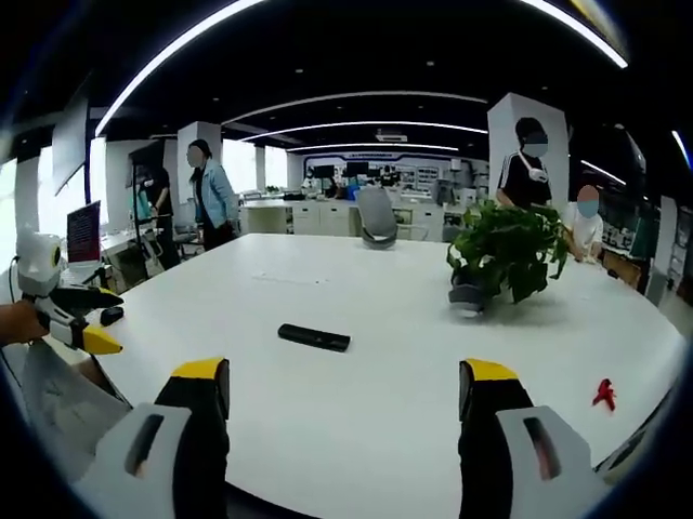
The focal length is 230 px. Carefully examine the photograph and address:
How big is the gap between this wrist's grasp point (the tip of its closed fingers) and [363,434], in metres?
0.212

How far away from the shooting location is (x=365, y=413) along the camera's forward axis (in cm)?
27.6

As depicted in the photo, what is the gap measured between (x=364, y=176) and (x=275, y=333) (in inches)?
194.65

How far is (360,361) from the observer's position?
1.255 feet

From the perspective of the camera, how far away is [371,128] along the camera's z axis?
4836 mm

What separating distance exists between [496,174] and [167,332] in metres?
3.464

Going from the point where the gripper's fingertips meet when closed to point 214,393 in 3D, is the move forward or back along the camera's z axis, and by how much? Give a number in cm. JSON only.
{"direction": "back", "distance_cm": 5.5}

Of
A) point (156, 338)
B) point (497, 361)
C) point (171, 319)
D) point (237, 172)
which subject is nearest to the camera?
point (497, 361)

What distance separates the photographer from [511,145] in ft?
6.113

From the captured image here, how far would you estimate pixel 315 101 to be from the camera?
3.357 metres

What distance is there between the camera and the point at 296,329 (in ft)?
1.506

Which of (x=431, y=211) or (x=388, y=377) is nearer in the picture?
(x=388, y=377)

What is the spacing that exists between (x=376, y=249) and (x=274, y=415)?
0.842 metres

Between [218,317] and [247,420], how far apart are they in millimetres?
321

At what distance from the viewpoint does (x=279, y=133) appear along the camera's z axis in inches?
189.71

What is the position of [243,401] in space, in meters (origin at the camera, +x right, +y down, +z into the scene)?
(-0.160, 0.222, 0.282)

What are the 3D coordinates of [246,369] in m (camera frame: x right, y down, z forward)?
(-0.178, 0.197, 0.351)

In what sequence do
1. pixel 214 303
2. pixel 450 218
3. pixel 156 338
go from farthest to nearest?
1. pixel 450 218
2. pixel 214 303
3. pixel 156 338

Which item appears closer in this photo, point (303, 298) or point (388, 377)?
point (388, 377)

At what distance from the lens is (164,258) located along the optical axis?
206.2 cm

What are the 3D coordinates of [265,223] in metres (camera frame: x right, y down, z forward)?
(-1.230, -0.572, 3.365)

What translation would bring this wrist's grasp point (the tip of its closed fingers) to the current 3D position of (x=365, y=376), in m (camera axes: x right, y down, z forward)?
(0.022, 0.140, 0.220)

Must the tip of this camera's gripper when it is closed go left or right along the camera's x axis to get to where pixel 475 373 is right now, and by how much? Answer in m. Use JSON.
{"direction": "right", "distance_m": 0.051}

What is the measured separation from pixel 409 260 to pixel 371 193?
41.61 inches

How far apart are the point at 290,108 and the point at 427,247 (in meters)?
4.210

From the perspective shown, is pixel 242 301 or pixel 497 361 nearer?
pixel 497 361

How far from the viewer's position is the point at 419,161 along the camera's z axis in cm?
481.5
